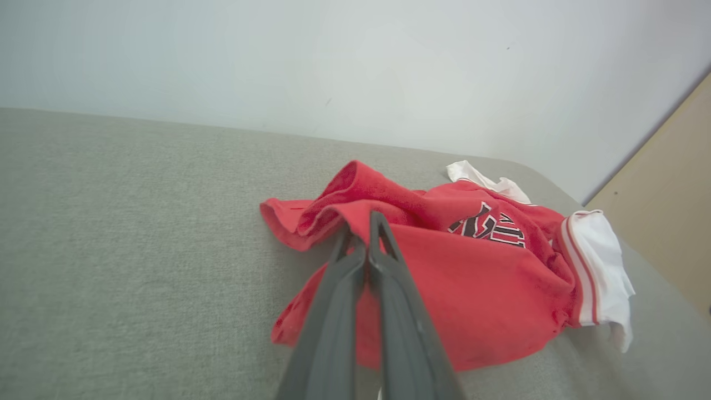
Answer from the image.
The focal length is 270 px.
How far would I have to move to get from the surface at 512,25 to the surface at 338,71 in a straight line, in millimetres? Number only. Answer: 412
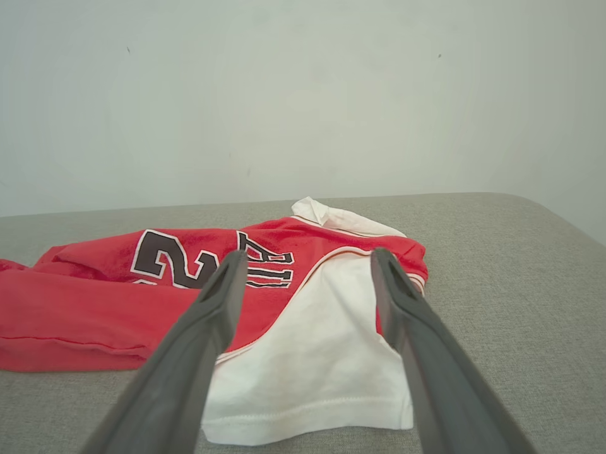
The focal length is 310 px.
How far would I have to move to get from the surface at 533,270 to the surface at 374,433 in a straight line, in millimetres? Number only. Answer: 242
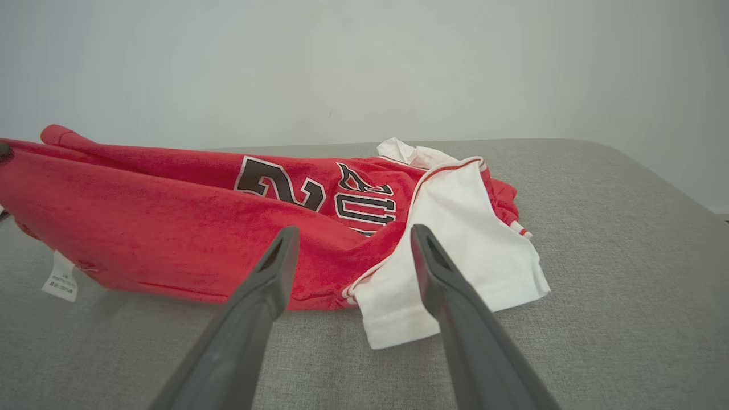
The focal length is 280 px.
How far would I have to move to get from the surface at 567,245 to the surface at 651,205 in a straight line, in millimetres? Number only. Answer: 150
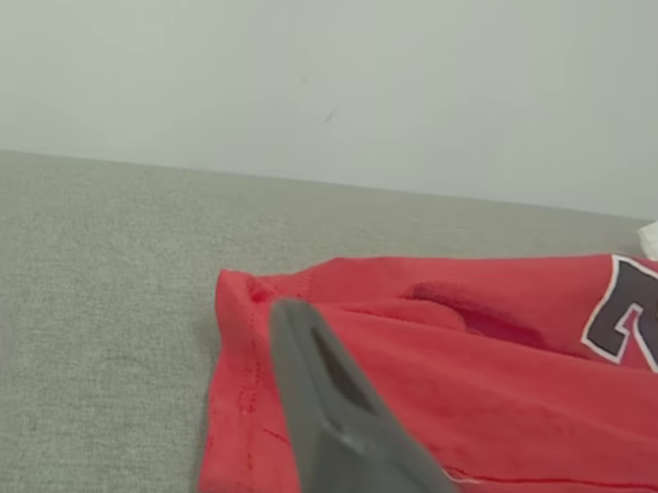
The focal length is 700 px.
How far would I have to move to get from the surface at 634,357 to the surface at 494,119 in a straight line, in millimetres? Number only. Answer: 453
